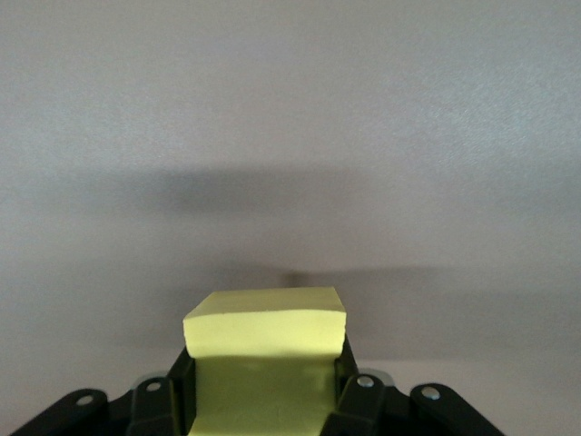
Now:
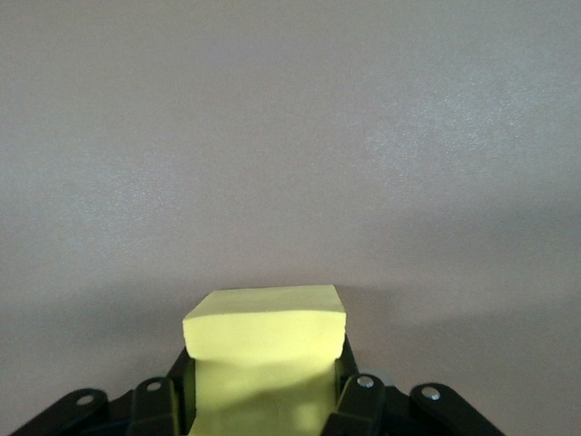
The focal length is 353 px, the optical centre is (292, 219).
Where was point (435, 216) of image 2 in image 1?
hidden
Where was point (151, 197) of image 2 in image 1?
[28, 345]
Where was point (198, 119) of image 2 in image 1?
[62, 304]
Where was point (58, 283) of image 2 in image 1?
out of view
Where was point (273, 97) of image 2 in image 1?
[112, 305]
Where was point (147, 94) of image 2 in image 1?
[29, 278]
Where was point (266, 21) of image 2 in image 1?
[112, 252]
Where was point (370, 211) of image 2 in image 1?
hidden
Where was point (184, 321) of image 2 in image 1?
moved
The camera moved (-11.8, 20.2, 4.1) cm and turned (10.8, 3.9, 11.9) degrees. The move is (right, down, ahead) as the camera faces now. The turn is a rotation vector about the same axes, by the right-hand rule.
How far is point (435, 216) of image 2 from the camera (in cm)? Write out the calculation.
In image 1: hidden, so can't triangulate
Depth by eye ≈ 18.4 cm
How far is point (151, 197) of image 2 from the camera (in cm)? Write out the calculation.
In image 1: (28, 345)
Lens distortion: small
With the camera's turn undone = (28, 345) rotated by (-10.8, -3.9, -11.9) degrees = (1, 503)
Parallax in y = 503 - 197 = 306 px
Pixels from centre = 503 - 219 = 284 px
Depth = (focal length · move down - pixels from centre · move ahead) / parallax = (353 · 20.2 - 284 · 4.1) / 306 = (7130.6 - 1164.4) / 306 = 5966.2 / 306 = 19.5 cm
